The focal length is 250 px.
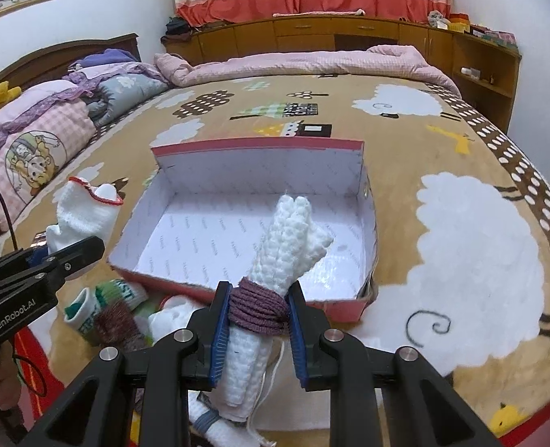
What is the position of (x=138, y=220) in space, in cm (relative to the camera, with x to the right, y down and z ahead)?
(-17.8, -0.4, 29.3)

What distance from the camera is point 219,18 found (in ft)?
6.163

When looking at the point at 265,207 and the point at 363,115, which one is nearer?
the point at 265,207

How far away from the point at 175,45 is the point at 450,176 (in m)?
2.728

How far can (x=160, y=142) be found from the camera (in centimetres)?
59.9

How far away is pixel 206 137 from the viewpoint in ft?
1.844

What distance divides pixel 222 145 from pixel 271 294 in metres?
0.231

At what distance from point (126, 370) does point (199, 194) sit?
1.052 ft

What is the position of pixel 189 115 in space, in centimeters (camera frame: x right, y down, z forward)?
(-27.4, -35.1, 72.1)

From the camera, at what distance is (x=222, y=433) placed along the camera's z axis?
0.472 ft

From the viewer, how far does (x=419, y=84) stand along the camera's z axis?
75.8cm

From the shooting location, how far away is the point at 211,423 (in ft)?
0.491

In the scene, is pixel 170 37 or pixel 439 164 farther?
pixel 170 37

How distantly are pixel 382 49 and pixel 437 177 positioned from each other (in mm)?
1260

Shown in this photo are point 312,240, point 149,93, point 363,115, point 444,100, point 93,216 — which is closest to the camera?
point 312,240

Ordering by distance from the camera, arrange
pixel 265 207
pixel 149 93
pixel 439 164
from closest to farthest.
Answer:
1. pixel 265 207
2. pixel 439 164
3. pixel 149 93

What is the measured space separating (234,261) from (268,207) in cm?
8.6

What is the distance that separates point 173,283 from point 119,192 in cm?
33.5

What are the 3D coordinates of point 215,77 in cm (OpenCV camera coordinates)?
(-28.0, -71.3, 104.3)

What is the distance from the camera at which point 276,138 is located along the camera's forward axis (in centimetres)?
26.3

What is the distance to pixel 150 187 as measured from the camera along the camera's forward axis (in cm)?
31.2

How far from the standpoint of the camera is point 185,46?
1.958 m

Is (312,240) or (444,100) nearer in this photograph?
(312,240)
